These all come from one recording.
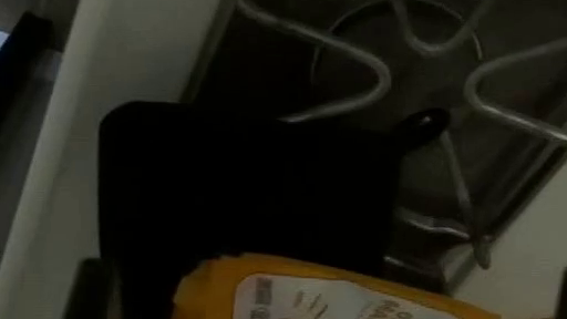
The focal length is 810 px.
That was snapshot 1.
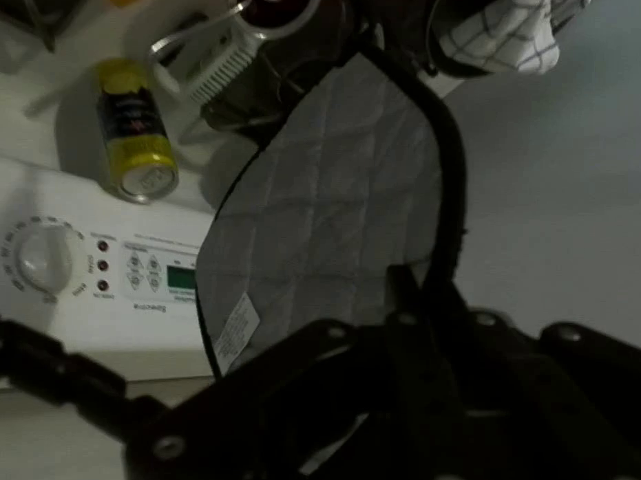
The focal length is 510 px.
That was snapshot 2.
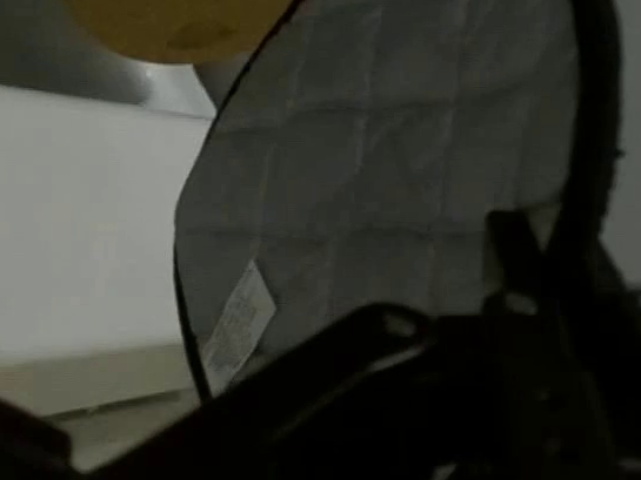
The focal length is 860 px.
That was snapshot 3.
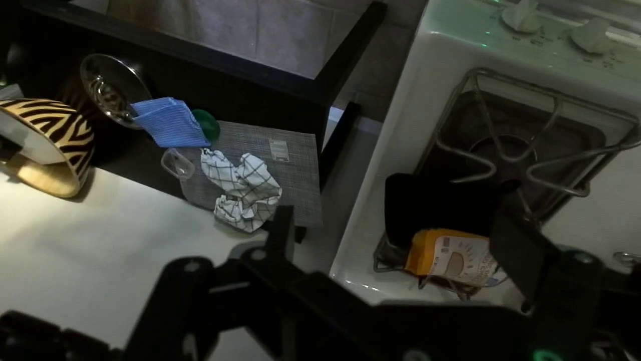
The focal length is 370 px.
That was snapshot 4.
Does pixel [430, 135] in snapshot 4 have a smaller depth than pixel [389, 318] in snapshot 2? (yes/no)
No.
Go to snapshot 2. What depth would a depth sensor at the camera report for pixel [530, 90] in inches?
27.6 in.
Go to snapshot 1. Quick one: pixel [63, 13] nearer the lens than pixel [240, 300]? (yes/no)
No.
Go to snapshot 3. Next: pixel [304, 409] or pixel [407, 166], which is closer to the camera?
Pixel [304, 409].
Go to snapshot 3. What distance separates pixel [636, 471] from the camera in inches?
3.8 in.
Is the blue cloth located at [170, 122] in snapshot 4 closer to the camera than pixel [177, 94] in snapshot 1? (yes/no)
No.
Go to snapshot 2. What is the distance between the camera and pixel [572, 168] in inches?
25.6 in.
